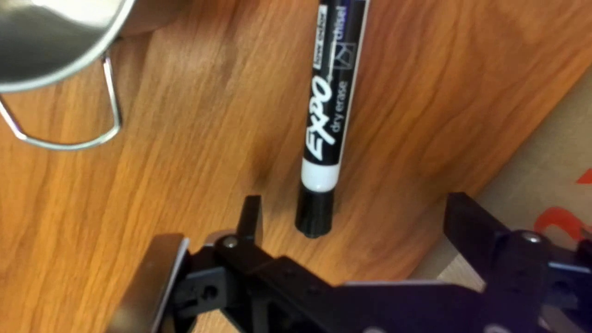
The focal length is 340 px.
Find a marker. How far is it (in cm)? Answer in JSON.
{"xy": [342, 13], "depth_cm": 11.4}
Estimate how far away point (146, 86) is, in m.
0.143
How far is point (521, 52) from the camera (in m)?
0.130
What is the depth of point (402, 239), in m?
0.174
